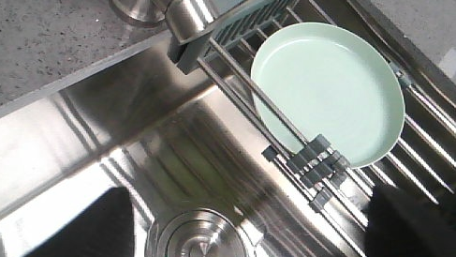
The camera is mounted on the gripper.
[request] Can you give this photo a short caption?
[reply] Pale green plate over a steel sink
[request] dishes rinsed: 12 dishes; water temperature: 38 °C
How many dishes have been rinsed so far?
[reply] 12 dishes have been rinsed so far.
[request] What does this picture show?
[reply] It shows a stainless steel sink seen from above, with a pale green plate on a metal rack and a speckled grey countertop beside it.
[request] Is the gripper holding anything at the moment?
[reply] No, the dark shapes at the bottom corners, which look like its fingers, aren't holding anything.
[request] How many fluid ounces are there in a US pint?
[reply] There are 16 US fluid ounces in a US pint.
[request] left/right distance from the fingertips to the plate at (330,96)
Answer in a sentence.
[reply] The off-center distance of the plate at (330,96) from the gripper centerline is 0.096 meters to the right.
[request] Forward distance along the gripper's axis, fingertips to the plate at (330,96)? Answer in a sentence.
[reply] The remaining forward travel before the fingers are even with the plate at (330,96) is 0.411 meters.
